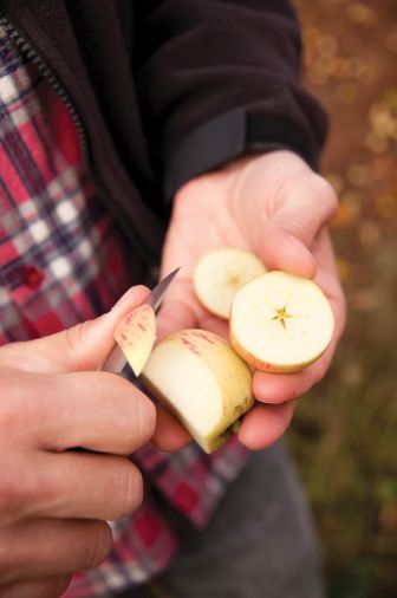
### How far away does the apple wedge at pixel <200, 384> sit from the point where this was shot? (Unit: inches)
18 in.

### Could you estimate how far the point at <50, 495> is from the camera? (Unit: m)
0.38 m.

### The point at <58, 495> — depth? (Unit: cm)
38 cm.

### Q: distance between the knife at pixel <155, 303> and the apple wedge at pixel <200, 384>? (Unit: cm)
5 cm.

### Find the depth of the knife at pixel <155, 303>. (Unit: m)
0.43 m.

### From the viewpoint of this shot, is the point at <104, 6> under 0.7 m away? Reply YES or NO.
YES.

